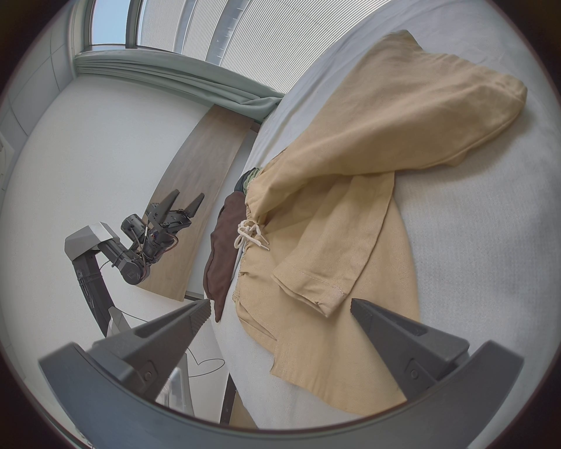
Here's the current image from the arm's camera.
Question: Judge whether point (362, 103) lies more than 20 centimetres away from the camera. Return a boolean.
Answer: False

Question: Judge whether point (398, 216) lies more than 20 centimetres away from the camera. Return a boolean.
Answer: False

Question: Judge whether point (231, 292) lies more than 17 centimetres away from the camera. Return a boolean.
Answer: True

